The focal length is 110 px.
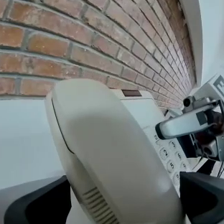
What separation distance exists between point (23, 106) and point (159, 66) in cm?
73.1

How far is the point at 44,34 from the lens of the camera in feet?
0.746

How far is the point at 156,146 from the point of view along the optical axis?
0.121m

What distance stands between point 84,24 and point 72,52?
0.090 metres

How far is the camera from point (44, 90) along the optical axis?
29.9 centimetres

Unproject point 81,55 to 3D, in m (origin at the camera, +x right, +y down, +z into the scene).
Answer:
(-0.097, -0.179, 0.322)

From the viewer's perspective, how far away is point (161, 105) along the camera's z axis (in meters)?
1.064

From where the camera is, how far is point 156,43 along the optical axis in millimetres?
518

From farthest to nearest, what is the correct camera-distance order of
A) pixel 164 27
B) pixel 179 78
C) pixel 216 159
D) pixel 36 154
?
1. pixel 179 78
2. pixel 164 27
3. pixel 36 154
4. pixel 216 159

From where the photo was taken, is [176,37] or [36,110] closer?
[36,110]

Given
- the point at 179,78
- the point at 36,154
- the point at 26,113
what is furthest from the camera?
the point at 179,78

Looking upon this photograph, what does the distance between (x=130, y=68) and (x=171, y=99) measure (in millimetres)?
1006

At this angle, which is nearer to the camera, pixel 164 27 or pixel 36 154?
pixel 36 154

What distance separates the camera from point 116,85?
1.620ft

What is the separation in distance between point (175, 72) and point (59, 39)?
97.8 centimetres

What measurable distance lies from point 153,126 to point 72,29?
326mm

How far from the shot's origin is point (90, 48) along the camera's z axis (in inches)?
12.90

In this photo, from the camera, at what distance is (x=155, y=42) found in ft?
1.671

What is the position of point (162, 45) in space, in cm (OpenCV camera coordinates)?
(29.1, -40.6, 56.2)

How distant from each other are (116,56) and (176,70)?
2.493ft

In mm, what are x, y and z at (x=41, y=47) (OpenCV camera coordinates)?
(-182, -167, 238)

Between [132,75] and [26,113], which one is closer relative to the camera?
[26,113]

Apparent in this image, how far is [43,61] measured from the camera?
0.261 metres
